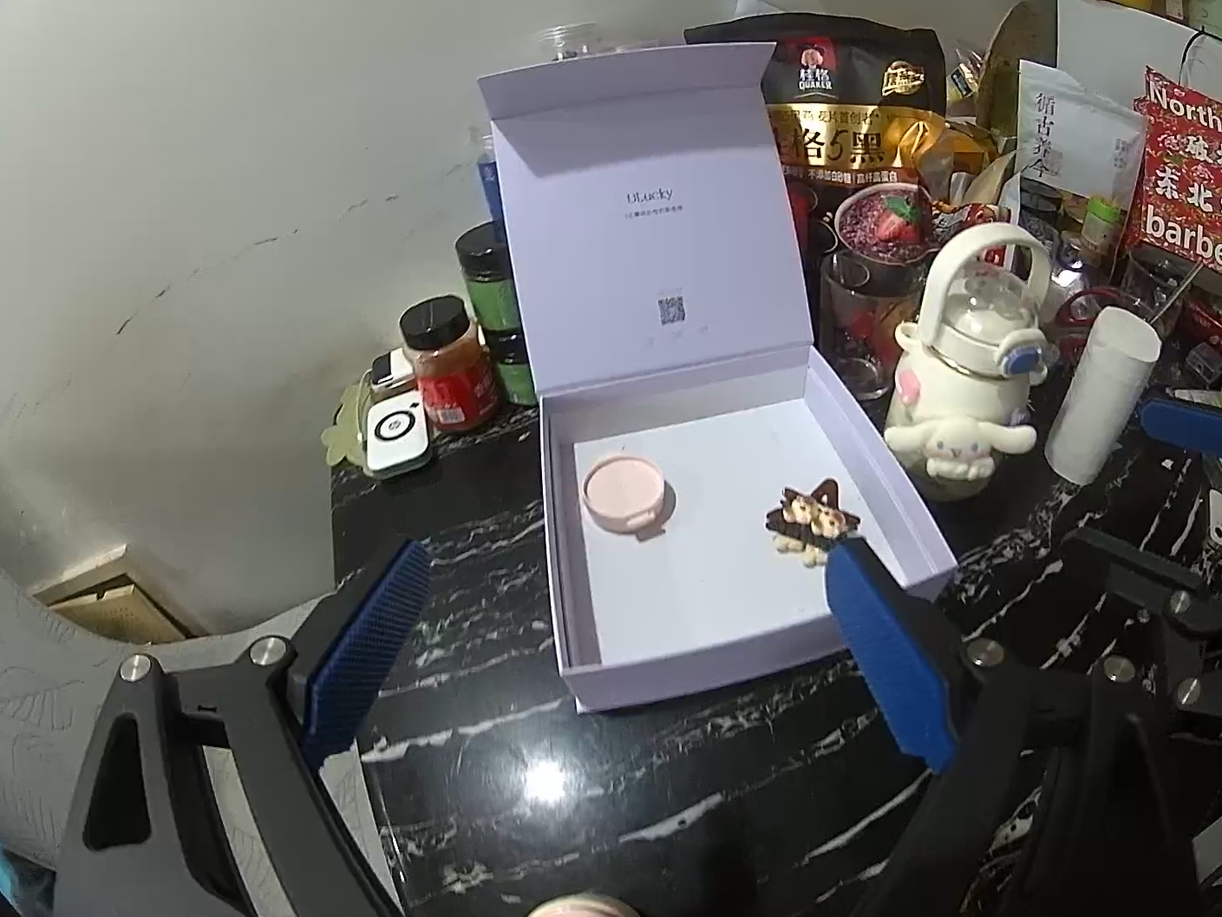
### does moving the lilac cardboard box at pixel (x=643, y=189) to the white bunny-themed bottle mean bringing it closer to the camera or farther from the camera?
(1) closer
(2) farther
1

### The round pink compact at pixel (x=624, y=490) doesn't move. Which way, right or left, does the white bunny-themed bottle need to travel in the image to reach it?
(1) left
(2) right
1

### is the round pink compact too wide for a gripper opening of 10cm?
(1) Yes
(2) No
2

### With the white bunny-themed bottle as the reference, is the lilac cardboard box at pixel (x=643, y=189) to its left or right in the image?
(1) left
(2) right
1

### To reach the white bunny-themed bottle, which vertical direction in the picture must the lilac cardboard box at pixel (x=643, y=189) travel?
(1) up
(2) down
2

### For reaching the round pink compact, does the lilac cardboard box at pixel (x=643, y=189) go up or down in the picture?
(1) down
(2) up
1

